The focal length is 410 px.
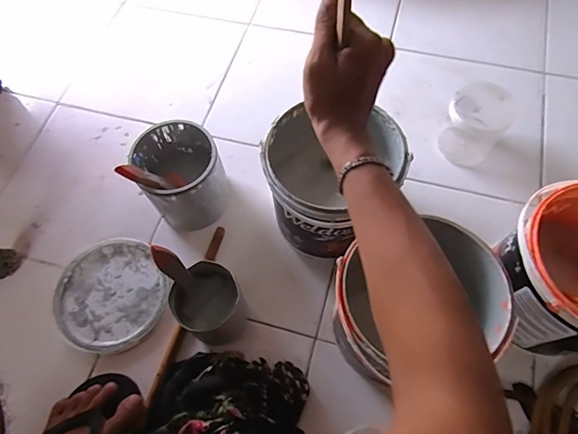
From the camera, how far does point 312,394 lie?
55.9cm

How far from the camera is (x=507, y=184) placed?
2.282 ft

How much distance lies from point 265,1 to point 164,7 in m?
0.255

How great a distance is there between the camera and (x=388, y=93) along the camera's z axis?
29.39 inches

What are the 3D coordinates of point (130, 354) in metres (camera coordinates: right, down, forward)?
(-0.231, 0.199, 0.587)

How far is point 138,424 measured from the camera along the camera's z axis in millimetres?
543

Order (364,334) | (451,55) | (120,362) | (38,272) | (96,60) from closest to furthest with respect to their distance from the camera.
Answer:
(364,334) < (120,362) < (38,272) < (451,55) < (96,60)

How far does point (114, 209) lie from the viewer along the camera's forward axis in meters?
0.691

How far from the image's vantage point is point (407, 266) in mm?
272

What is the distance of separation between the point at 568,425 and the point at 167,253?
53.2 centimetres

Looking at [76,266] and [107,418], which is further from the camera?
[76,266]

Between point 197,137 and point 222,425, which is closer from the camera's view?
point 222,425

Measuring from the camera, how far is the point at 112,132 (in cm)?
76.4

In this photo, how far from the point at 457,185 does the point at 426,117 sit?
0.140 metres

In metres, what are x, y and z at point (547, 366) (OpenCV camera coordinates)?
(0.360, 0.209, 0.571)

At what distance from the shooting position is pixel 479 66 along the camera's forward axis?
2.585 ft

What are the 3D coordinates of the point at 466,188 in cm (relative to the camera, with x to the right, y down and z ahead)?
(29.6, -4.7, 68.0)

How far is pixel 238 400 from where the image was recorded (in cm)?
52.3

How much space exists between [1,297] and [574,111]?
39.67 inches

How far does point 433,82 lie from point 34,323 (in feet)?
2.567

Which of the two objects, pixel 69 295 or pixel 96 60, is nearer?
pixel 69 295

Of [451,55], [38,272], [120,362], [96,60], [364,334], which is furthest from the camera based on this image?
[96,60]

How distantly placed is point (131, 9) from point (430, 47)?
2.209ft
